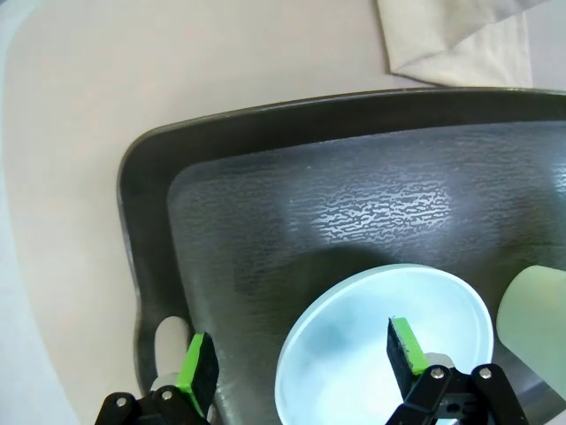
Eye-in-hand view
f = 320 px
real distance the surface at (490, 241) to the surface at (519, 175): 6 centimeters
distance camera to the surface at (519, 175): 19 centimeters
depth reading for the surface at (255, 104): 16 centimeters
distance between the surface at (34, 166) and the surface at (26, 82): 6 centimeters
